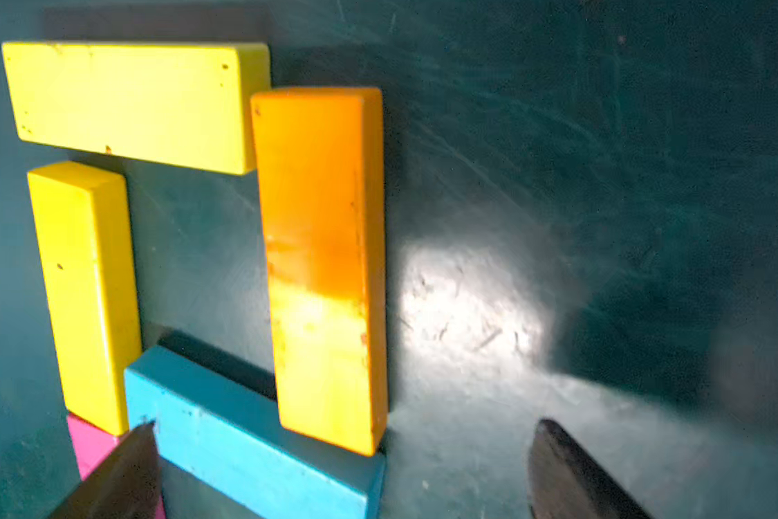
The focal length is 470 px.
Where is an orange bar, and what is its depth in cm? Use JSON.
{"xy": [323, 263], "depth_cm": 11.3}
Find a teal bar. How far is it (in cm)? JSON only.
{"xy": [251, 464], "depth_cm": 14.2}
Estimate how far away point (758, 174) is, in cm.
8.3
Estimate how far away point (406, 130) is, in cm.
10.9
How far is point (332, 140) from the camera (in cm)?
10.3
